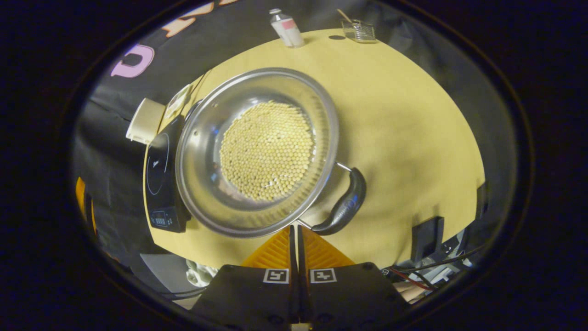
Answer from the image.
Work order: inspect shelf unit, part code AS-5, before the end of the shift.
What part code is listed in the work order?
The part code listed is AS-5.
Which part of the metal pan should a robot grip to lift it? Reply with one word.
Handle
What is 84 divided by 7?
It is 12.
What's the range from the camera to the yellow table near (404, 115)?
around 18.3 cm
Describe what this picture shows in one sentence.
A wide-angle view from a gripper shows a metal pan holding many small pale round pieces, next to a black hot plate on a yellowish table with a few other items around it.
